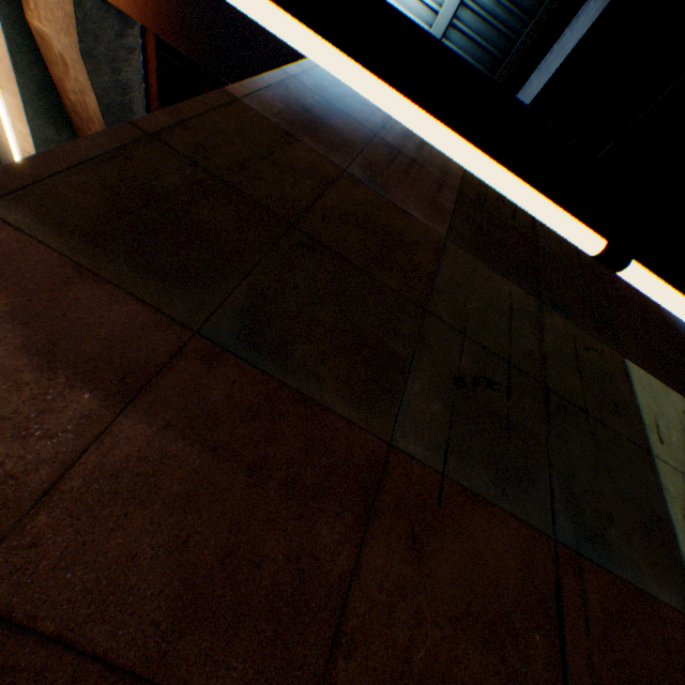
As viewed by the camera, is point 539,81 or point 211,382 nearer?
point 211,382

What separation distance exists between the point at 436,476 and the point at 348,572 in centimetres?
90

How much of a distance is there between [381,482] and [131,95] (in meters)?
13.5

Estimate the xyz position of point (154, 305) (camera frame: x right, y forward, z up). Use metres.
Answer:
(-1.23, 2.24, 0.24)

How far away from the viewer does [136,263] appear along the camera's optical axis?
2344 millimetres

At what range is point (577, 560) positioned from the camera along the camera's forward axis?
2568 millimetres

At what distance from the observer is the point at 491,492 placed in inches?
101

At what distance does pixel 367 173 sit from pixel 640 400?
4.47 m

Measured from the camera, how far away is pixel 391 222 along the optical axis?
13.3ft

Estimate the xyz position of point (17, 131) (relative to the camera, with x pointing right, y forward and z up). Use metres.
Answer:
(-9.45, 9.97, 6.15)

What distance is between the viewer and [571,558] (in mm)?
2555

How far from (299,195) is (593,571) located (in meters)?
4.12

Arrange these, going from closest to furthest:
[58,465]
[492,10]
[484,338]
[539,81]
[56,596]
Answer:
[56,596]
[58,465]
[484,338]
[539,81]
[492,10]

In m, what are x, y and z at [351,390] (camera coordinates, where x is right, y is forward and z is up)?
(0.07, 2.53, -0.35)

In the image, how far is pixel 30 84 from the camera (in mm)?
9109

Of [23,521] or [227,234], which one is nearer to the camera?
[23,521]

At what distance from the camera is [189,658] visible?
1.45m

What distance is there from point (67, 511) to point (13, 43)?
12456 millimetres

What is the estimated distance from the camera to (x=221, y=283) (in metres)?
2.55

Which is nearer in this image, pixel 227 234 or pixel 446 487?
pixel 446 487

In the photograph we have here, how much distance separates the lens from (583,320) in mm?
4805

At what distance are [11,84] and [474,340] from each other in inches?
521

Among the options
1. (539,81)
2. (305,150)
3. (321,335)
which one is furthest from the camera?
(539,81)
